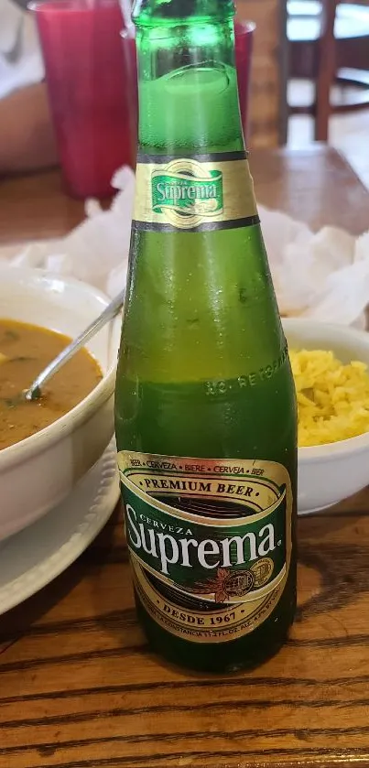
Judging by the image, how wide do you think the bottle label near (206, 541) is? Measure in meters. Answer: Approximately 0.061 m.
How far away does the bottle label near (206, 541) sit from the point where this was shot? Measure in meters. Answer: Approximately 0.404 m.
camera to the red plastic cup near (244, 67) distance pls
Measure in meters. Answer: Approximately 0.695 m.
Tell me how far it is between the metal spoon near (74, 347) and the red plastic cup near (244, 67). Measure in meters. Answer: Approximately 0.275 m.
